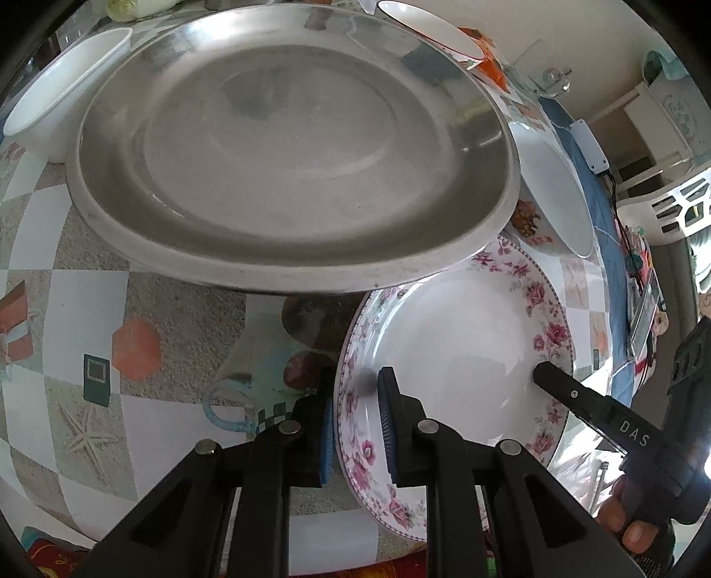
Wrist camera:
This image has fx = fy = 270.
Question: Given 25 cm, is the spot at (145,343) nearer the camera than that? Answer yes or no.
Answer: Yes.

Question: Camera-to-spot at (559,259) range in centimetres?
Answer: 21.3

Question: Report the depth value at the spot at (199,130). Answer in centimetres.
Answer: 10.1

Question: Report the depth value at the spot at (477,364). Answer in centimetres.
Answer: 15.2

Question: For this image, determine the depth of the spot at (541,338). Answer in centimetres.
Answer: 16.4

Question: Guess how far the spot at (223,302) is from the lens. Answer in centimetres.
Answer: 11.8

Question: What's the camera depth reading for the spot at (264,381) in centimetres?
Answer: 11.9

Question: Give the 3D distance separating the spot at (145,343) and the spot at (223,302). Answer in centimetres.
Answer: 4.7

